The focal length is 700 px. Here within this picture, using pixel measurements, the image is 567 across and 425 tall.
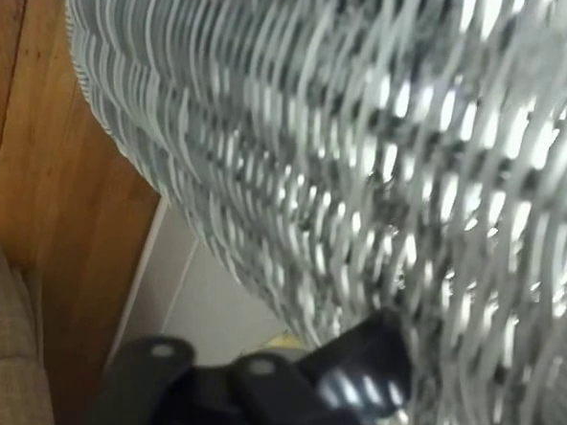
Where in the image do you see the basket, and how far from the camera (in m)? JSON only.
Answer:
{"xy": [410, 145], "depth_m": 0.123}

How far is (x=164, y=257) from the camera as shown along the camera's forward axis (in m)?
1.47

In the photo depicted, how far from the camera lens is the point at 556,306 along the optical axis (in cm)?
10.4

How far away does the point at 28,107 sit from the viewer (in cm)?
119.7

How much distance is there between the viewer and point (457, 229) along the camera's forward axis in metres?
0.12

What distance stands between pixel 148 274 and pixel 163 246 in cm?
8.6

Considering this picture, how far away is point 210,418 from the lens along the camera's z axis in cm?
10.9

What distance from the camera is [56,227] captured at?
1.35 metres

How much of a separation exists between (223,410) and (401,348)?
0.04m

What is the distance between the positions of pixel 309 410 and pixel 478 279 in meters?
0.04

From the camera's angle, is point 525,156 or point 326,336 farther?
point 326,336

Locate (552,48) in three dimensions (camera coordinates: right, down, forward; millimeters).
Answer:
(38, -23, 102)

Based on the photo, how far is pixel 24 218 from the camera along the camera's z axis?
1.30 metres

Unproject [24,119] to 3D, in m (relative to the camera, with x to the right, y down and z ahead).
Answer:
(-0.439, -0.157, 1.205)

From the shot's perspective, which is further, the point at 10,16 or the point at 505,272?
the point at 10,16

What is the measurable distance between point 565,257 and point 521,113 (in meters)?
0.02

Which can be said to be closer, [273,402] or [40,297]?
[273,402]

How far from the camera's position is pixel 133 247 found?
146.4cm
